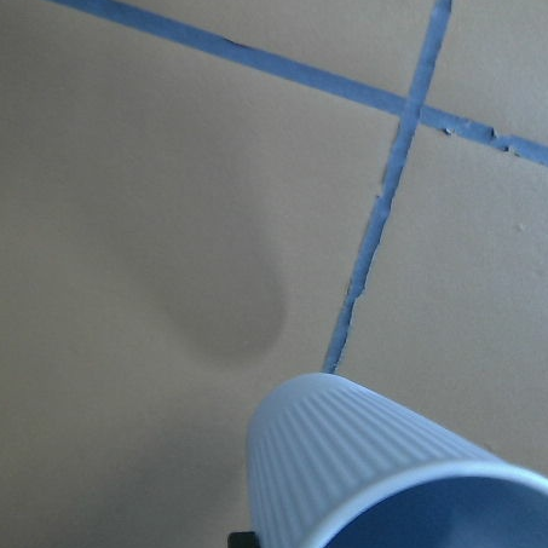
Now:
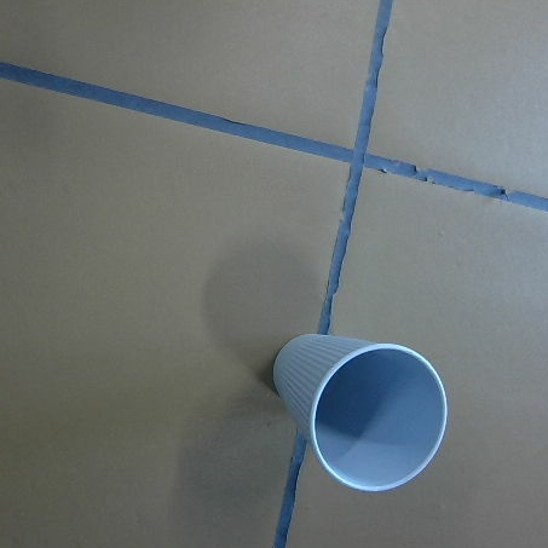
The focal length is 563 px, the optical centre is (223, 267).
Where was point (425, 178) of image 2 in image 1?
[505, 147]
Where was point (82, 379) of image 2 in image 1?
[0, 379]
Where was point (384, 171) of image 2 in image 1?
[447, 132]
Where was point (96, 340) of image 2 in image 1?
[21, 329]
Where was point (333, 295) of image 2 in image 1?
[355, 300]
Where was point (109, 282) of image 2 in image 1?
[44, 252]
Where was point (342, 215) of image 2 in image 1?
[381, 190]
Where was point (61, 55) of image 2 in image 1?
out of view
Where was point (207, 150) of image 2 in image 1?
[195, 81]
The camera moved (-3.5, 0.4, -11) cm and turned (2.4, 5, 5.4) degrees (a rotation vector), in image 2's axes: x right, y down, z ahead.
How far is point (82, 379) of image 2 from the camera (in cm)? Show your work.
In image 1: (0, 379)
Lens distortion: small
Corrected for the turn = (0, 379) rotated by (-2.4, -5, -5.4) degrees = (-48, 433)
Disparity in x = -48 - 82 = -130 px
Pixels from centre = -48 - 223 = -271 px
Depth = (focal length × move right - pixels from centre × move ahead) / disparity = (563 × (-3.5) - (-271) × (-11)) / (-130) = (-1970.5 - 2981) / (-130) = -4951.5 / (-130) = 38.1 cm
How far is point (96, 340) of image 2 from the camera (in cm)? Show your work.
In image 1: (21, 329)
Lens distortion: small
Corrected for the turn = (21, 329) rotated by (-2.4, -5, -5.4) degrees = (-30, 378)
Disparity in x = -30 - 96 = -126 px
Pixels from centre = -30 - 223 = -253 px
Depth = (focal length × move right - pixels from centre × move ahead) / disparity = (563 × (-3.5) - (-253) × (-11)) / (-126) = (-1970.5 - 2783) / (-126) = -4753.5 / (-126) = 37.7 cm
